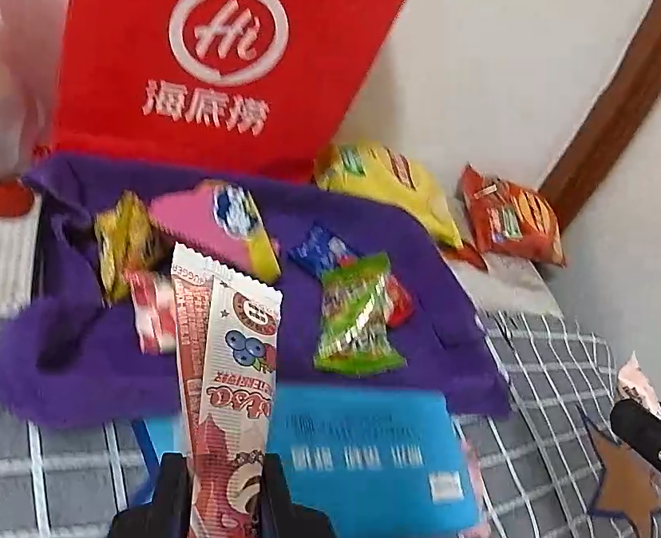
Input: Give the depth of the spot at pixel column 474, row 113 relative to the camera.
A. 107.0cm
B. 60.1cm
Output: B
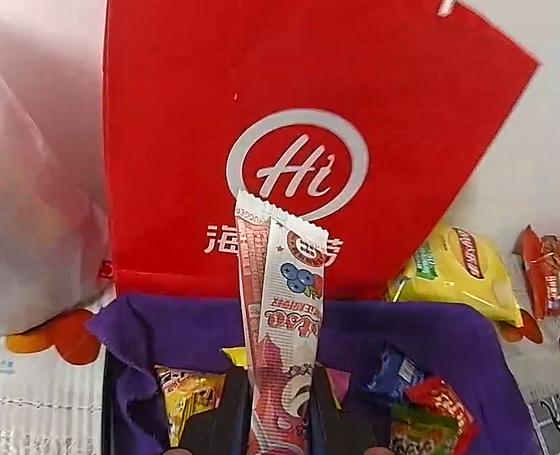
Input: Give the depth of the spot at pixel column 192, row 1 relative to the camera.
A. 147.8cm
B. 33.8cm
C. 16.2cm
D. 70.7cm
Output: C
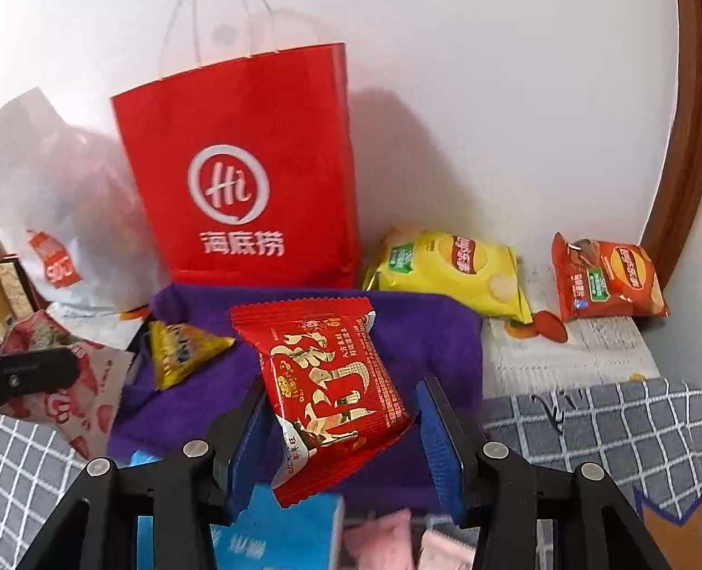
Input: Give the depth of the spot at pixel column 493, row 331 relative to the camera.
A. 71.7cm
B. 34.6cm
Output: B
